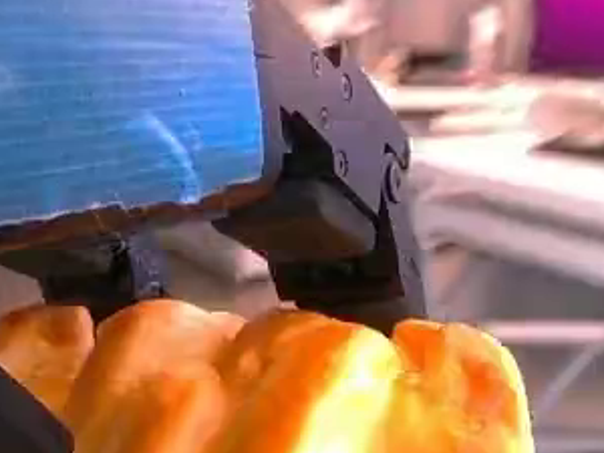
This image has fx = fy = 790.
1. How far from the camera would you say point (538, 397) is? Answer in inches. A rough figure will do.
About 42 inches.
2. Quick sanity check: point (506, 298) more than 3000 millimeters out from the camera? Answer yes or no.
No.
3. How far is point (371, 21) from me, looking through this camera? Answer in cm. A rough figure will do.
Looks like 287 centimeters.
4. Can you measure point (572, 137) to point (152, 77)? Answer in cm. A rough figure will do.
157 centimeters
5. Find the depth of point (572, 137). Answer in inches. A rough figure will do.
I'd say 61 inches.
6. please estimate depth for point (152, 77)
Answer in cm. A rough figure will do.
Depth: 7 centimeters.
